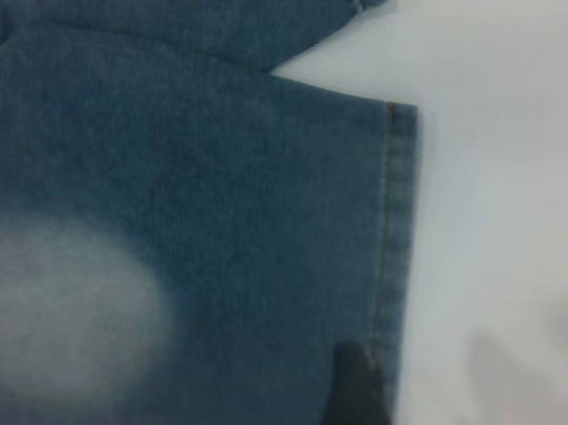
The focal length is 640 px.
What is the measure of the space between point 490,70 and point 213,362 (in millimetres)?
199

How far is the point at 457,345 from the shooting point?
0.299 m

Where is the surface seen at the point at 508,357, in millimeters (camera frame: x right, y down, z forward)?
(102, 66, 293)

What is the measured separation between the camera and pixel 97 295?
1.117 ft

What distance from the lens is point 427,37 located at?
328 millimetres

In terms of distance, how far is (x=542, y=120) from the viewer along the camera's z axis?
0.305 meters

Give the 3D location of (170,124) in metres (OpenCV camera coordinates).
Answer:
(-0.062, -0.048, 0.344)

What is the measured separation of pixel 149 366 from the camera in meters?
0.328

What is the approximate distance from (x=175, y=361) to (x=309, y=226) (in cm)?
9.7

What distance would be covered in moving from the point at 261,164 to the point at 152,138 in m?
0.063

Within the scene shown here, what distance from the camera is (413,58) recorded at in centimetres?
32.8

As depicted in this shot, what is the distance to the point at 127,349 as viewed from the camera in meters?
0.332

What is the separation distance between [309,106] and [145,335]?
147 millimetres

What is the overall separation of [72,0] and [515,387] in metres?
0.319

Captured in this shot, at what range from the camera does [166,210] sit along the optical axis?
0.338m

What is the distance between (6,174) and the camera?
1.190 ft

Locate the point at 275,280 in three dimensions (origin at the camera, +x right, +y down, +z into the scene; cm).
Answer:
(-0.4, 3.4, 32.0)

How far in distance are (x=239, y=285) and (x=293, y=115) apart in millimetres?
93
